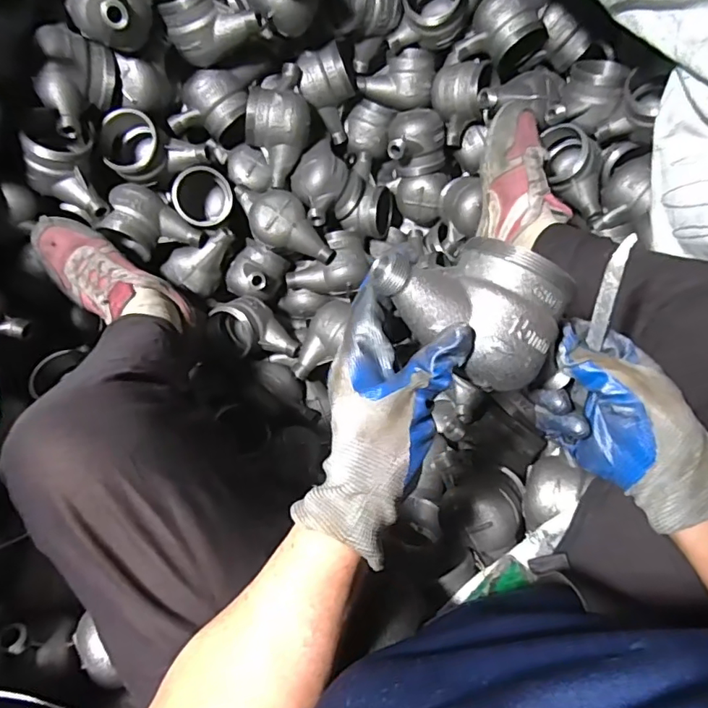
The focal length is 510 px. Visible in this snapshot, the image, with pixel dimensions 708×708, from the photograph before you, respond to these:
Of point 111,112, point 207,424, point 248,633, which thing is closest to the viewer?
point 248,633

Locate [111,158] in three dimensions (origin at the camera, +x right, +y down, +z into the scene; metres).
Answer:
(-0.309, -0.249, 0.661)

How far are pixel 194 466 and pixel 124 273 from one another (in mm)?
382

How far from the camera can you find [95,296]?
2.051ft

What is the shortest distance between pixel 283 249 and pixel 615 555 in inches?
22.14

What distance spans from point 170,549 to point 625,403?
29.4 cm

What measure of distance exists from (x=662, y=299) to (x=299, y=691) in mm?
404

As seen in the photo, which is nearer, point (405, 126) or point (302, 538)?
point (302, 538)

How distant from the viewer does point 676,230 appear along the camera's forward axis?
525mm

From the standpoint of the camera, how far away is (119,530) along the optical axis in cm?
29.2

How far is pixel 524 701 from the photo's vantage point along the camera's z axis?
191mm

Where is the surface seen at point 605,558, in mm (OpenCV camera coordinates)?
(193, 157, 390)

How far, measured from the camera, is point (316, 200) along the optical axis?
72.5 centimetres

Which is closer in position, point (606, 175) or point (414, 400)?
point (414, 400)

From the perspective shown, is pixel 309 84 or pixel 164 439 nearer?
pixel 164 439

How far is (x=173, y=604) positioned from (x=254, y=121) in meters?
0.592

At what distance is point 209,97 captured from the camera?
2.212ft

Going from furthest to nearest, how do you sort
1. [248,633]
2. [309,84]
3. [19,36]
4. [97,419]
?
[309,84] → [19,36] → [97,419] → [248,633]

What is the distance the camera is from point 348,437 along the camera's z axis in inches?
11.44

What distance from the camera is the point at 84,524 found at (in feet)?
0.943

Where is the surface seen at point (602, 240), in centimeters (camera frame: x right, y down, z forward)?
(30.8, -14.0, 63.4)

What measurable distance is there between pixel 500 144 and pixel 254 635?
0.610 metres

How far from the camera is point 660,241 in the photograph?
1.805ft
